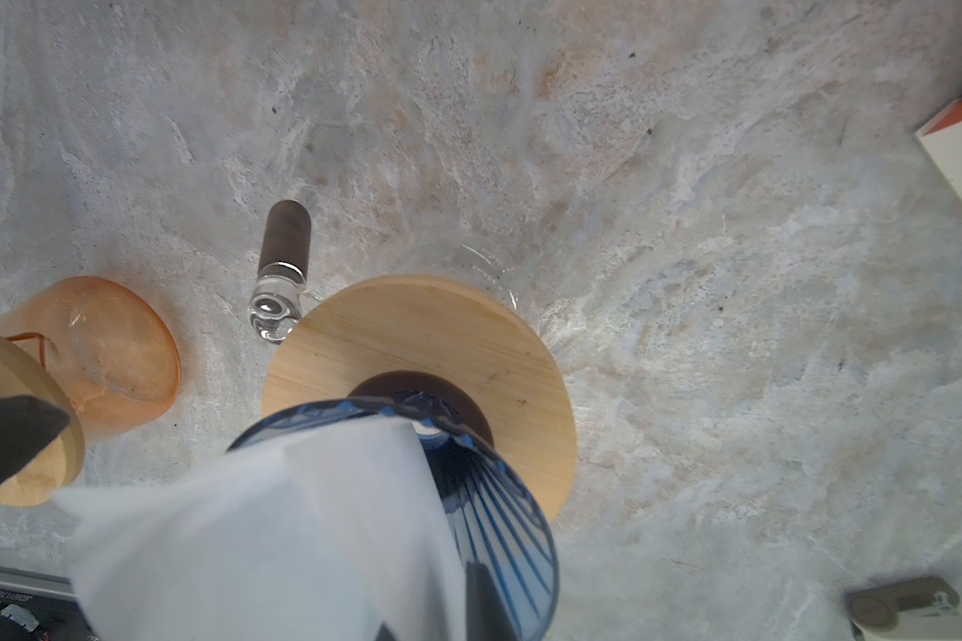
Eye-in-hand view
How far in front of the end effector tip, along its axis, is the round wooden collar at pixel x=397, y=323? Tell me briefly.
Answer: 6.8 cm from the fingertips.
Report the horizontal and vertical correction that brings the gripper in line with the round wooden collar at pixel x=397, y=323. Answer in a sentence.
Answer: Move the gripper 1.5 cm to the left and 3.1 cm up.
